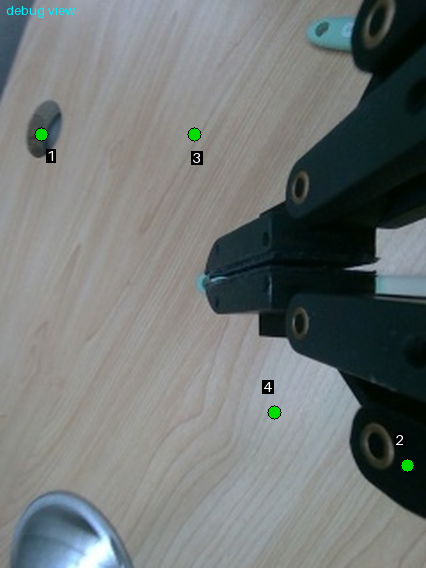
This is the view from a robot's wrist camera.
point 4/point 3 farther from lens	point 3
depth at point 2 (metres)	0.049
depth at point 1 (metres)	0.347
